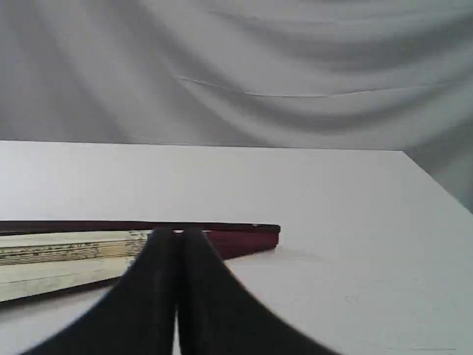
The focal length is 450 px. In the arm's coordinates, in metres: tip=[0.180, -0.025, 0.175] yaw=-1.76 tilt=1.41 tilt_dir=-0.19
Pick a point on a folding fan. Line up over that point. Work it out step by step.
Folding fan: at (29, 262)
Where the gripper would land: below the image
Offset right in the image ~ -0.133 m
Offset up in the image ~ 0.236 m
Image right, in the arm's axes = (cos(yaw), sin(yaw)) = (cos(-1.76), sin(-1.76)) = (-0.188, -0.982)
Image up, in the arm's axes = (-sin(yaw), cos(yaw)) = (0.982, -0.188)
Move = offset right * image right + offset up * image up = -0.133 * (-0.188, -0.982) + 0.236 * (0.982, -0.188) = (0.257, 0.086) m
Target = tip + move = (0.180, -0.025) + (0.257, 0.086) = (0.437, 0.061) m
Distance to move = sqrt(0.257**2 + 0.086**2) = 0.271 m
Lined up before the move (within 0.02 m)? 0.271 >= 0.02, so no
